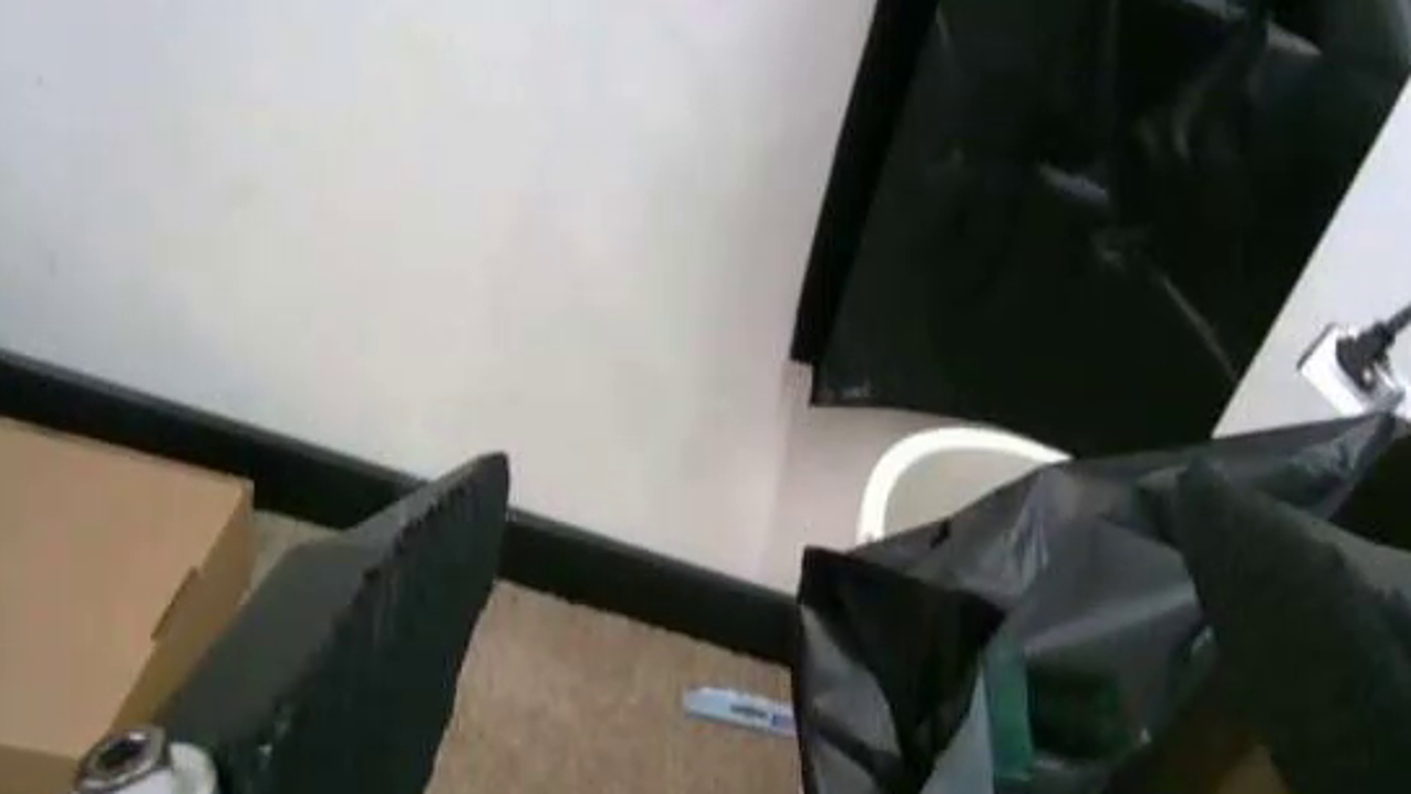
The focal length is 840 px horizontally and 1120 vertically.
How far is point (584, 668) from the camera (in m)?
0.650
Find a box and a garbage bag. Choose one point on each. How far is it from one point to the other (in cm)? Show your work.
Box: pixel (94, 559), depth ≈ 47.2 cm
Garbage bag: pixel (1132, 71), depth ≈ 50.5 cm
Offset across the image ≈ 64.0 cm
Depth offset = 50.5 - 47.2 = 3.3 cm
Distance = √(offset across the image² + depth offset²) = √(64.0² + 3.3²) = 64.1 cm
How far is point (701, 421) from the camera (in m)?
0.642
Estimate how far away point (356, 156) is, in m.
0.546
